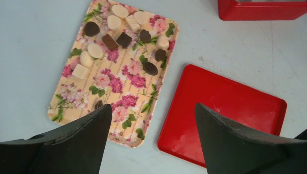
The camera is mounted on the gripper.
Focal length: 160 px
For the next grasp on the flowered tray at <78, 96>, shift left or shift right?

left

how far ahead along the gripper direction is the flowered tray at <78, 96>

12.1 cm

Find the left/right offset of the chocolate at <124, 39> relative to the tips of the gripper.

6.3 cm left

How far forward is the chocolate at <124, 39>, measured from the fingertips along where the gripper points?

21.8 cm

